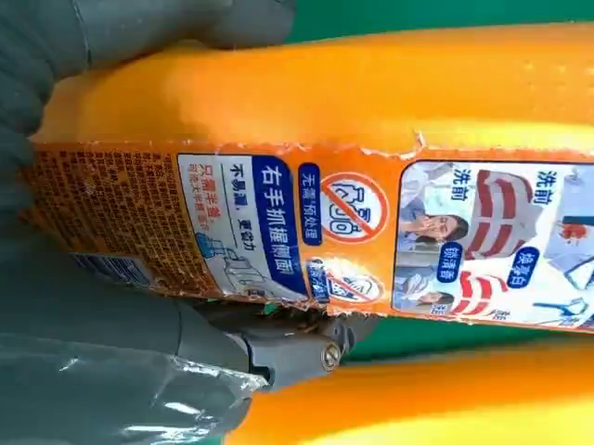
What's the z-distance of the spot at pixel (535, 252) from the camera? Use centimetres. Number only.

8.7

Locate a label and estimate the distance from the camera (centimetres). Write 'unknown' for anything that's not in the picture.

(432, 236), 9.1cm

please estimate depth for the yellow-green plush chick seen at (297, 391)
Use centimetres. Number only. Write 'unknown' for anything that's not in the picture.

unknown

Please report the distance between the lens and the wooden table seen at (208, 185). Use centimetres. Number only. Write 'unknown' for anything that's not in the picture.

unknown

